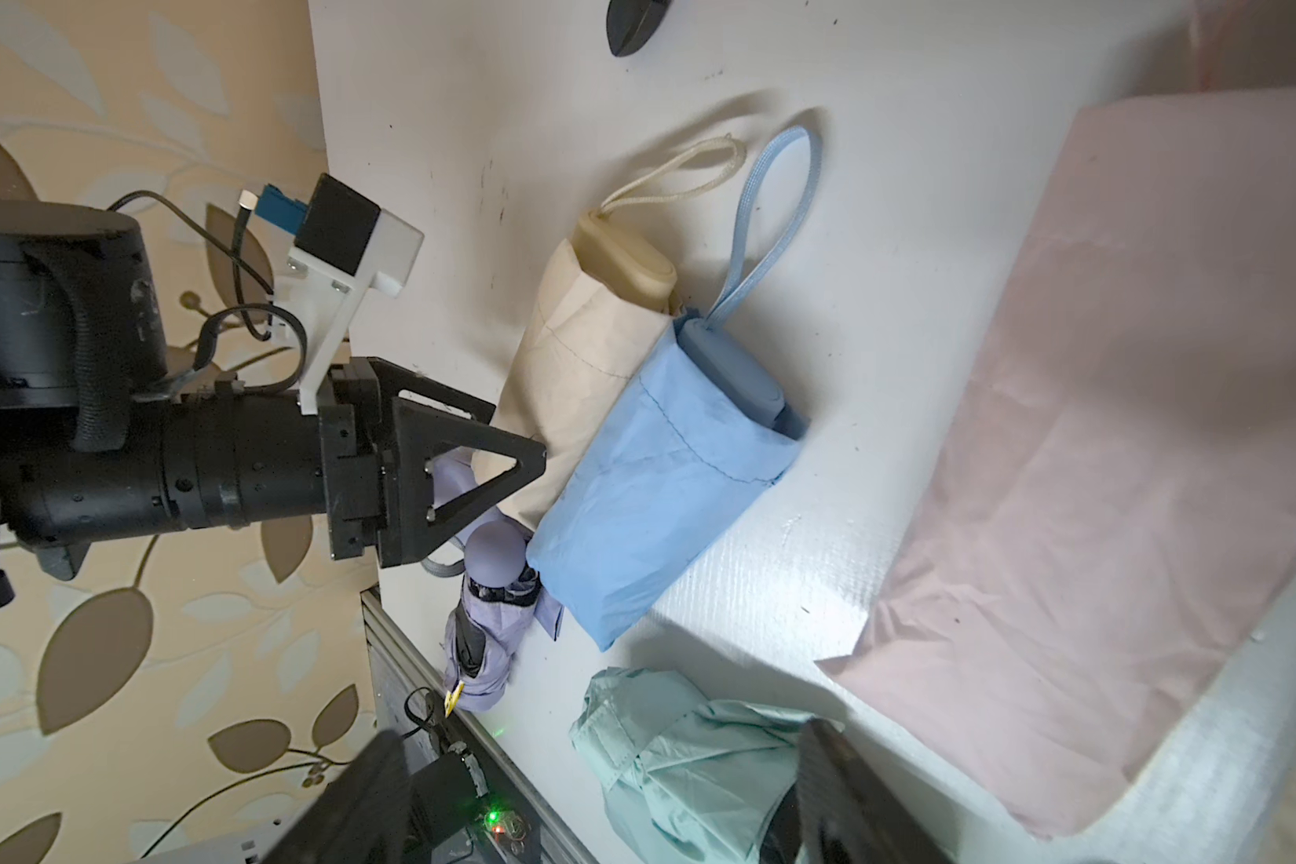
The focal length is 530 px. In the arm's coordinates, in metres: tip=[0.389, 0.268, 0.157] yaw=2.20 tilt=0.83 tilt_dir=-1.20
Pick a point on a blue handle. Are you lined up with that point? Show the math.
Blue handle: at (731, 377)
Going straight down, the gripper lands at: (887, 531)
Gap right in the picture ≈ -0.053 m
Gap up in the picture ≈ 0.050 m
Picture right, in the arm's axes = (cos(yaw), sin(yaw)) = (cos(2.20), sin(2.20)) = (-0.589, 0.808)
Picture up, in the arm's axes = (-sin(yaw), cos(yaw)) = (-0.808, -0.589)
Move = gap right × picture right + gap up × picture up = -0.053 × (-0.589, 0.808) + 0.050 × (-0.808, -0.589) = (-0.009, -0.072) m
New position = tip + move = (0.389, 0.268) + (-0.009, -0.072) = (0.380, 0.196) m
Distance to move = √((-0.009)² + (-0.072)²) = 0.073 m
Lined up (within 0.02 m)? 0.073 ≥ 0.02, so no
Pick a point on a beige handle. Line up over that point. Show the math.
Beige handle: at (626, 261)
Going straight down, the gripper lands at: (887, 531)
Gap right in the picture ≈ -0.107 m
Gap up in the picture ≈ 0.090 m
Picture right, in the arm's axes = (cos(yaw), sin(yaw)) = (cos(2.20), sin(2.20)) = (-0.589, 0.808)
Picture up, in the arm's axes = (-sin(yaw), cos(yaw)) = (-0.808, -0.589)
Move = gap right × picture right + gap up × picture up = -0.107 × (-0.589, 0.808) + 0.090 × (-0.808, -0.589) = (-0.010, -0.139) m
New position = tip + move = (0.389, 0.268) + (-0.010, -0.139) = (0.379, 0.129) m
Distance to move = √((-0.010)² + (-0.139)²) = 0.139 m
Lined up before the move (within 0.02 m)? 0.139 ≥ 0.02, so no
